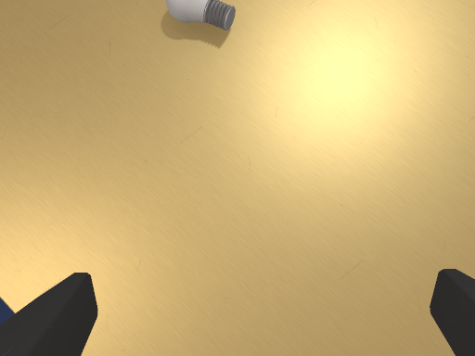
<question>How much more forward travel do the fingers need to be level with the bulb? No need to be exact. Say it as you would aloud.</question>
<answer>Three hundred thirty-one millimetres.</answer>
<question>For a student exercise: find the displacement, in the gripper frame, from the fingertips to the spot at (346, 76). No need to be exact. Say it as you would aloud.</question>
<answer>Right one hundred nine millimetres, up nineteen millimetres, forward three hundred fourteen millimetres.</answer>
<question>How far do the arm's fingertips sit from the spot at (265, 231)? No need to be exact. Say it as you would aloud.</question>
<answer>Two hundred fifty-five millimetres.</answer>
<question>Say the move that gets the fingers lined up with the bulb. No need to be exact. Say it as you would aloud.</question>
<answer>Left forty-four millimetres, up eighty-one millimetres.</answer>
<question>Looking at this frame, how far are the fingertips from the spot at (239, 215)? No need to be exact. Say it as you would aloud.</question>
<answer>Two hundred fifty-eight millimetres.</answer>
